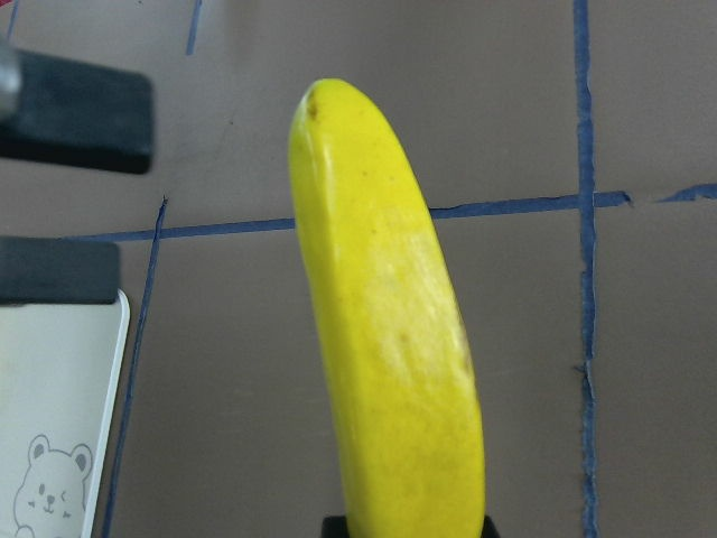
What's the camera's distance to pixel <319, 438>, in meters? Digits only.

0.395

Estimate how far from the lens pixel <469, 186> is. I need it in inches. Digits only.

15.2

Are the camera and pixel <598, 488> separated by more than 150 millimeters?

Yes

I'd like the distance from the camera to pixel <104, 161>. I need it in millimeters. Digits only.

153

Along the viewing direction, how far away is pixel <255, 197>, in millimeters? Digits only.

481

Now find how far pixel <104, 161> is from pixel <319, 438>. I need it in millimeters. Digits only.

294

